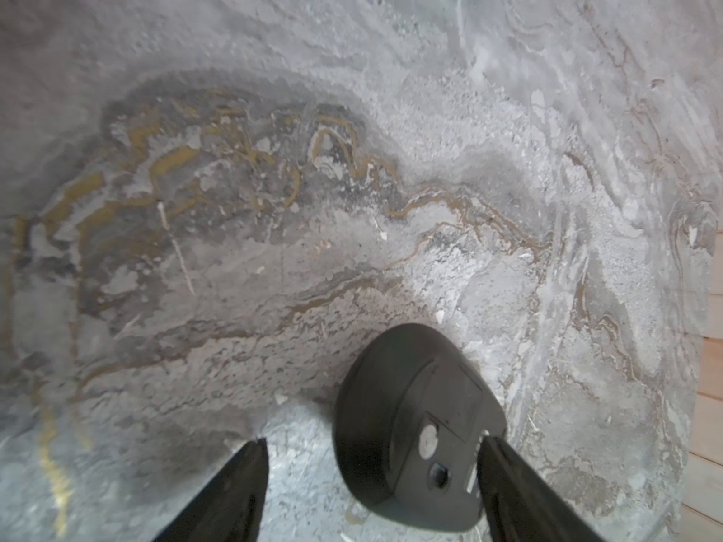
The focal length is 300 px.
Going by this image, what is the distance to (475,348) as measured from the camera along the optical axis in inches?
5.86

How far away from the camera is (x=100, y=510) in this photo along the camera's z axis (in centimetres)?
8.6

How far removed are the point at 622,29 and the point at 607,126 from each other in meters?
0.06

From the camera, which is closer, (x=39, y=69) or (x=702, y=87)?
(x=39, y=69)

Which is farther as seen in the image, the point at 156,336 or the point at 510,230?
the point at 510,230

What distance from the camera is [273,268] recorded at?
0.10m

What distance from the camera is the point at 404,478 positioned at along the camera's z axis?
0.311 feet

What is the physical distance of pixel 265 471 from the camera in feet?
0.30

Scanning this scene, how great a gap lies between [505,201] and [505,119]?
37mm

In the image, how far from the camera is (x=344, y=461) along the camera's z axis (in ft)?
0.34

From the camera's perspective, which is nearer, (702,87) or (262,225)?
(262,225)

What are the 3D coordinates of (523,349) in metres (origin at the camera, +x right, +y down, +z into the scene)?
(0.092, 0.042, 0.167)

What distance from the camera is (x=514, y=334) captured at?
0.531 feet

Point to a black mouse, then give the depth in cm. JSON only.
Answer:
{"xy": [416, 422], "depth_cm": 9.8}

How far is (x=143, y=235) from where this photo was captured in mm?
86

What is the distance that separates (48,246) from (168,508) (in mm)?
77

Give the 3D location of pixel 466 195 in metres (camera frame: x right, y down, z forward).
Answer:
(0.049, -0.032, 0.139)

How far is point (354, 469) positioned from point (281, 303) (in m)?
0.06
